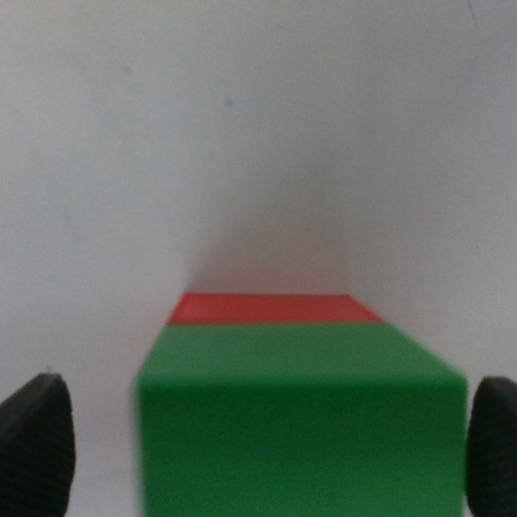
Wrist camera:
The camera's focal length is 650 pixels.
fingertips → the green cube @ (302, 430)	10 millimeters
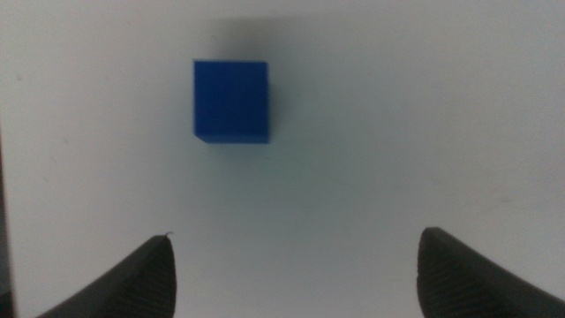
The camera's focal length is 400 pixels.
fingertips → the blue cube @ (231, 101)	162 millimeters
